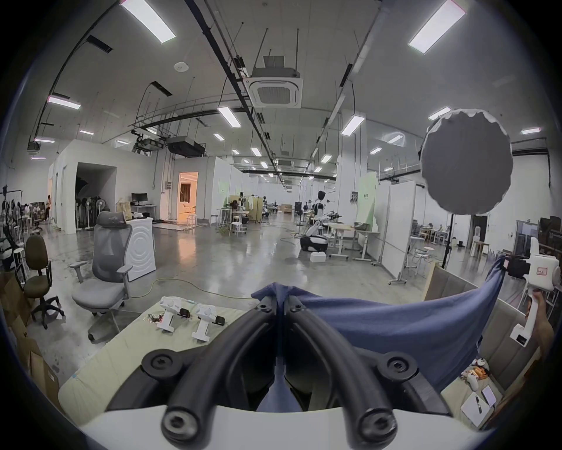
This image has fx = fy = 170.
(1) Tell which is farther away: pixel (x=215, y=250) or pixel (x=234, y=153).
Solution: Pixel (x=234, y=153) sits farther back.
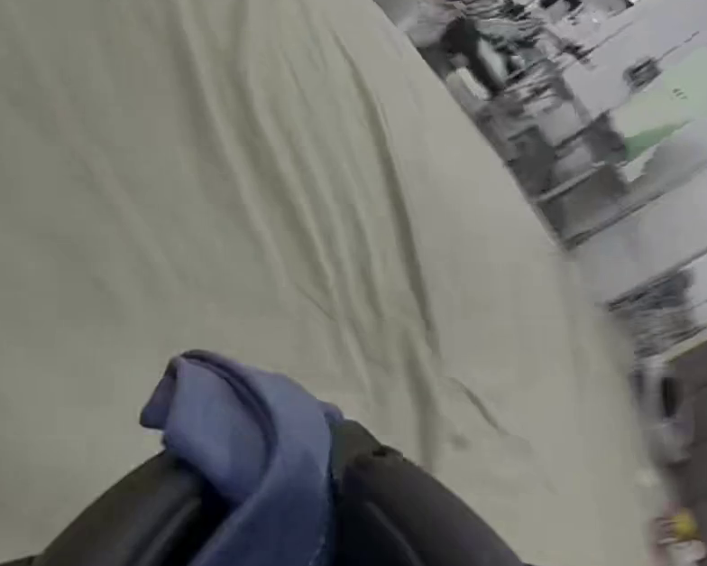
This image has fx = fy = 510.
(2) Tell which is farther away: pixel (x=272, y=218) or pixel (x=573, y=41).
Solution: Pixel (x=573, y=41) sits farther back.
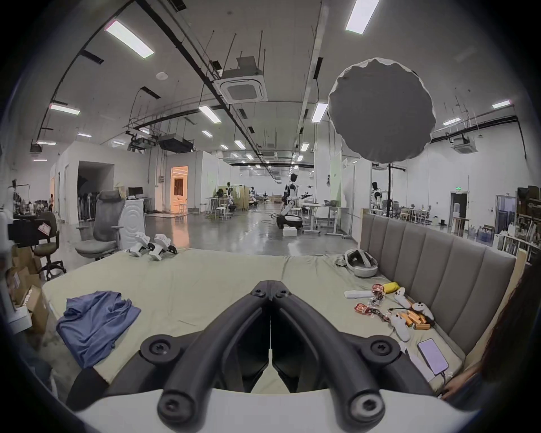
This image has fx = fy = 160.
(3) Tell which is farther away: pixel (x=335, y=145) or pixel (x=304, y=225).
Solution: Pixel (x=335, y=145) sits farther back.
